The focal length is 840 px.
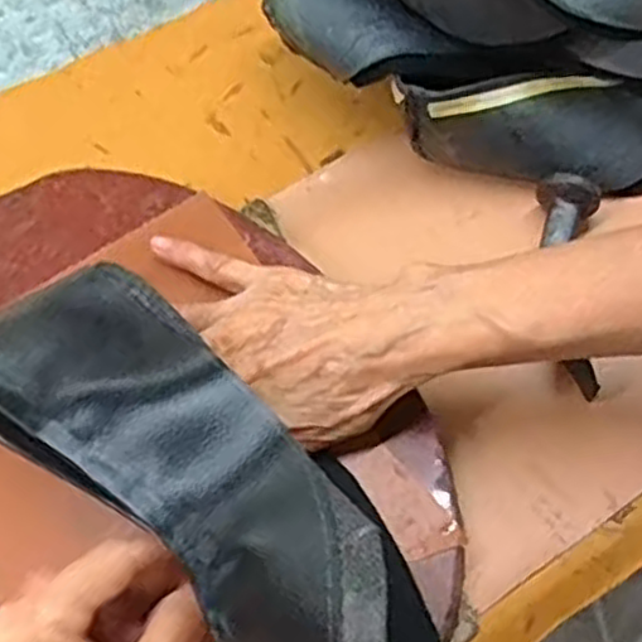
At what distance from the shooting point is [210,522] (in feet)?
0.974

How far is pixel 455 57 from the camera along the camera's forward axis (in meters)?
0.419

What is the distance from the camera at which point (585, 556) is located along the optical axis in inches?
13.95

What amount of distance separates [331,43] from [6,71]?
20.9cm

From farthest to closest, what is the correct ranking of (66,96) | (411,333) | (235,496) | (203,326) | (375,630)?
(66,96), (203,326), (411,333), (235,496), (375,630)

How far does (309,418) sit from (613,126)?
23.1 centimetres

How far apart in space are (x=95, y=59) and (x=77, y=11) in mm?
39

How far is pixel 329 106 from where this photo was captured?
1.598ft

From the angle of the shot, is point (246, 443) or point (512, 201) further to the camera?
point (512, 201)

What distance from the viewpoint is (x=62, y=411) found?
323 mm

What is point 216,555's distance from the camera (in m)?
0.289

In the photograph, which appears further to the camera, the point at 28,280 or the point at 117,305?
the point at 28,280

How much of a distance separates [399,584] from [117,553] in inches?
4.13

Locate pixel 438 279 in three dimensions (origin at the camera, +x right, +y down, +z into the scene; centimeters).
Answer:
(4.8, -1.6, 33.6)

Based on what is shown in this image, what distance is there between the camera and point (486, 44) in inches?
16.27

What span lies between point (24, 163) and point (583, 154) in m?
0.296

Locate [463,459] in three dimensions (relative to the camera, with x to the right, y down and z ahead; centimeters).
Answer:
(6.7, 6.5, 38.2)

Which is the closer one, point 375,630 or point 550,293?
point 375,630

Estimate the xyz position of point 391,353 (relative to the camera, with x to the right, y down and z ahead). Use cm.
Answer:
(2.9, 1.3, 33.2)

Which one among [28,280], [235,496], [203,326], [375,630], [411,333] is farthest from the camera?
[28,280]

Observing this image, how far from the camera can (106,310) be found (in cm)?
35.8

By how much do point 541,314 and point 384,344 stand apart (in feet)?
0.210

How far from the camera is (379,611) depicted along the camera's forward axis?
0.766ft
